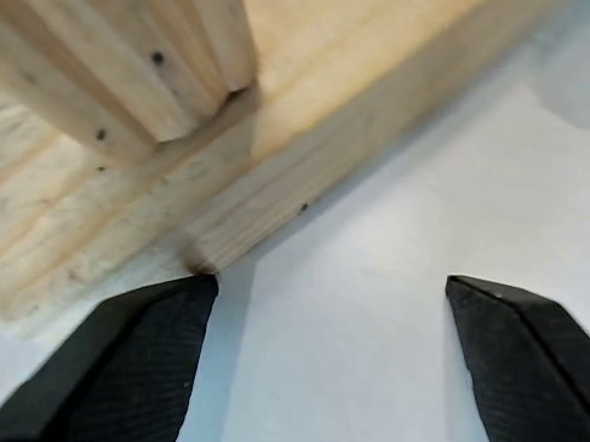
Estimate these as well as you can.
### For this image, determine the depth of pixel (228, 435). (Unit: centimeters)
9.0 centimeters.

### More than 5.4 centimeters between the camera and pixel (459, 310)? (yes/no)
Yes.

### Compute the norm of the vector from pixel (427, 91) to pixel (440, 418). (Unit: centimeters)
8.7 centimeters.

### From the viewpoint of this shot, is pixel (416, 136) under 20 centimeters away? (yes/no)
Yes.

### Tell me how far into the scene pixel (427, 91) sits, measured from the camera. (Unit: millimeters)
104 millimeters.

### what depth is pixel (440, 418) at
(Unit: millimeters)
83 millimeters.

